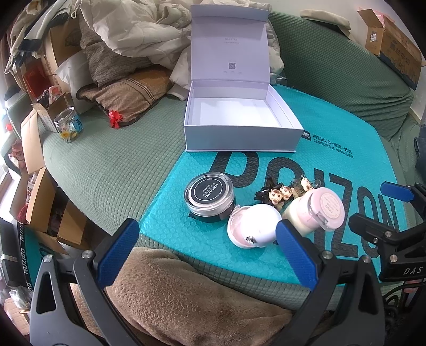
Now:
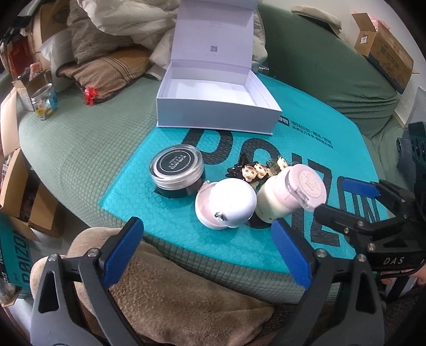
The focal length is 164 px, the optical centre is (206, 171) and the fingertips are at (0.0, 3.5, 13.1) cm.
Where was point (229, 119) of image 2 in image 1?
[254, 141]
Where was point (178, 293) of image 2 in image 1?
[210, 304]
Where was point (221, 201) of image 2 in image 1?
[252, 226]
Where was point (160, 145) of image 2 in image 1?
[191, 170]
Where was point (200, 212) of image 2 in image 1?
[232, 234]
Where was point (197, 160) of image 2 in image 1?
[229, 188]
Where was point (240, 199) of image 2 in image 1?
[267, 223]
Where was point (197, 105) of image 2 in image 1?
[223, 131]
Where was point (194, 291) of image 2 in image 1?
[224, 301]
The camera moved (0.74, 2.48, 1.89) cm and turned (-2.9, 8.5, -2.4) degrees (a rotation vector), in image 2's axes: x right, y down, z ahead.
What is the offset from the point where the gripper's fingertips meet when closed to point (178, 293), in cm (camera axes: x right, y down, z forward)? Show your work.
Same point in image 1: (210, 304)
Lens distortion: too large to triangulate
Depth ~ 13.1 cm
Right of the camera ~ -2.8 cm
Down from the camera ~ 12.4 cm
Offset = (right, down, depth) - fingertips = (-2.8, 12.4, 13.1) - (0.0, 3.5, 13.1) = (-2.8, 8.9, 0.0) cm
Between the fingers? no
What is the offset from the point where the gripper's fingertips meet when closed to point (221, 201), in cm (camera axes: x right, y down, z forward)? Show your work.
Same point in image 1: (252, 226)
Lens distortion: too large to triangulate
Depth ~ 15.2 cm
Right of the camera = (x - centre x) * depth / focal length = (221 - 206) * 15.2 / 164 = 1.4 cm
Down from the camera = (y - centre y) * depth / focal length = (201 - 171) * 15.2 / 164 = 2.8 cm
Offset = (right, down, depth) - fingertips = (1.4, 2.8, 15.2) - (0.0, 3.5, 13.1) = (1.4, -0.7, 2.1) cm
Between the fingers? no
